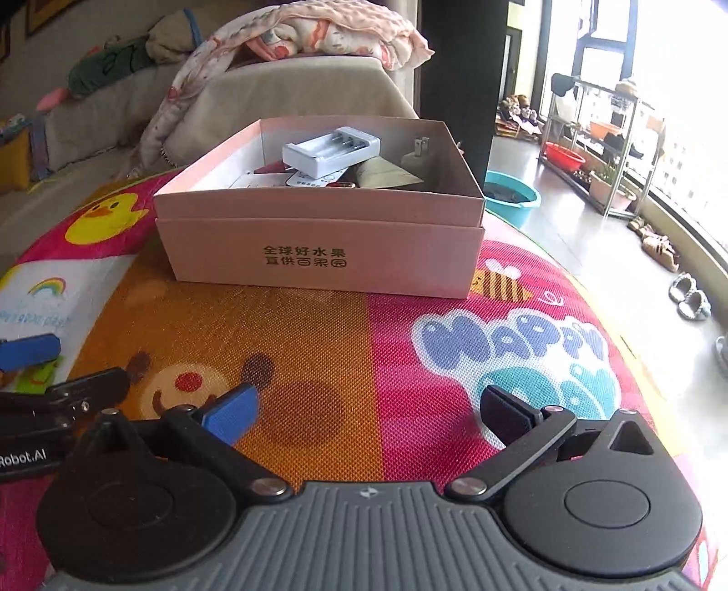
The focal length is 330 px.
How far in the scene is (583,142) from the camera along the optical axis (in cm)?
205.8

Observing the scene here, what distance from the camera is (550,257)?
0.282 meters

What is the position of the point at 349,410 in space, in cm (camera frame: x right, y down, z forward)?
(-0.8, 4.8, 15.1)

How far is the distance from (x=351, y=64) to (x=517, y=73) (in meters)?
3.522

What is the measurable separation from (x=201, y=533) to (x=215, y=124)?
488 millimetres

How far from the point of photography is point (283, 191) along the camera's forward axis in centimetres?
16.7

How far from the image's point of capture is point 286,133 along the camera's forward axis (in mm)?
320

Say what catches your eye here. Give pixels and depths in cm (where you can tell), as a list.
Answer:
- teal basin (512, 195)
- metal rack (601, 145)
- white battery charger (330, 149)
- cartoon play mat (409, 345): 18.0 cm
- pink cardboard box (318, 254): 19.1 cm

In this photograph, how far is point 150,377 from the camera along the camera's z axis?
157 mm

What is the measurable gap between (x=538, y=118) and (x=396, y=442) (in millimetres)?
3662

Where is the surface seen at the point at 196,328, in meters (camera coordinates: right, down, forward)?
(-0.103, 0.014, 0.185)

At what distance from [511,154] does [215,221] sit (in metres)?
2.690

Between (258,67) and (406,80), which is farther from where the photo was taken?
(406,80)

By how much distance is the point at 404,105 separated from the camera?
37.9cm

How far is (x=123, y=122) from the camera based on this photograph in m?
0.835

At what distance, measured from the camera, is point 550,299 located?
0.710ft

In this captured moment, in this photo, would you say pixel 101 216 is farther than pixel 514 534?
Yes
